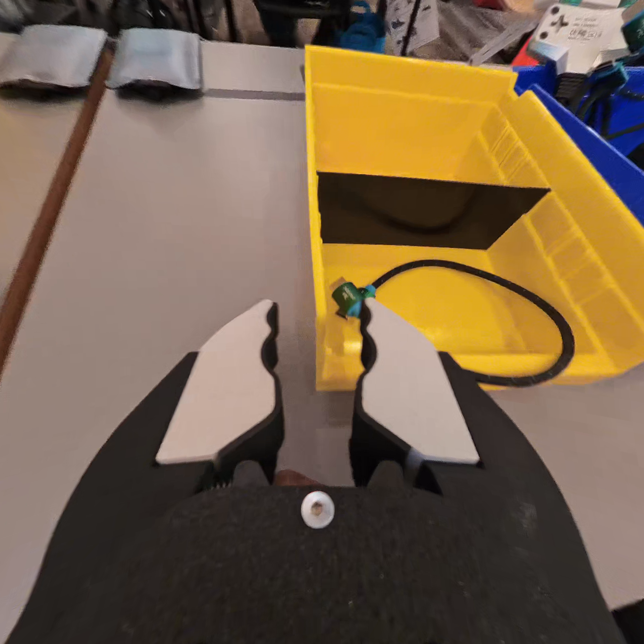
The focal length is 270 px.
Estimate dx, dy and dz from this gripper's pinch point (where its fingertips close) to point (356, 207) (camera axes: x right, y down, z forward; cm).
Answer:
(3.1, -8.9, 9.1)

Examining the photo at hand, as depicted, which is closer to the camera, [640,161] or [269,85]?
[640,161]

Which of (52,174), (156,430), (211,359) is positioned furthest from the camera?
(52,174)

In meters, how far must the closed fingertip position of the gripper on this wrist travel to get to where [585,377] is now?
0.187

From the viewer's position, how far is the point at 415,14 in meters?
1.443

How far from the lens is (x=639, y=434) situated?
0.217 metres

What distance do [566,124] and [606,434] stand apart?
0.889 ft

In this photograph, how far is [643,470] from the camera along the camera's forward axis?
204 mm

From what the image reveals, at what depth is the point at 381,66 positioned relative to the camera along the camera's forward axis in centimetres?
26.0

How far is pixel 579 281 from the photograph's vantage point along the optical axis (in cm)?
20.1

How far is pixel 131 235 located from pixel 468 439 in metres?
0.305

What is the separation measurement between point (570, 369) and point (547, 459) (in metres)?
0.075

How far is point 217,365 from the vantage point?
86 mm

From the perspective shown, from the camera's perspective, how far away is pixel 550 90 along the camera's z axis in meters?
0.298

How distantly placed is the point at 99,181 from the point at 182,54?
0.901ft

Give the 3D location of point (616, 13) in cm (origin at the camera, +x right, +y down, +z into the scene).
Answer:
(28.1, -29.4, 25.8)

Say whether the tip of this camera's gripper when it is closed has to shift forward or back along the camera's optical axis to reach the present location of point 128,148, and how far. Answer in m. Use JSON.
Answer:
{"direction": "forward", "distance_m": 0.165}

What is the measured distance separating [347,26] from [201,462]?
8.067ft

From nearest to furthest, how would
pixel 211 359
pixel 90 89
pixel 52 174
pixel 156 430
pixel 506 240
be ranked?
1. pixel 156 430
2. pixel 211 359
3. pixel 506 240
4. pixel 52 174
5. pixel 90 89

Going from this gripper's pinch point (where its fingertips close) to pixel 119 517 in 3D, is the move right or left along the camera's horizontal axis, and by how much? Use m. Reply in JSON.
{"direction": "left", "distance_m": 0.037}

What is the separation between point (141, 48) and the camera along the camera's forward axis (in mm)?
392

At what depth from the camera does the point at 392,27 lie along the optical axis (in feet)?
5.940

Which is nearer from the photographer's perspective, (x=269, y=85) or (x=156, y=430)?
(x=156, y=430)

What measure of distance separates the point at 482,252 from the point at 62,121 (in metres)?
0.521

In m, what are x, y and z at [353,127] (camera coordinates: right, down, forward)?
(0.035, -0.215, 0.299)

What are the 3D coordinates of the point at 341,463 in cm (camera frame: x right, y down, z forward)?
(1.3, 9.7, 18.5)
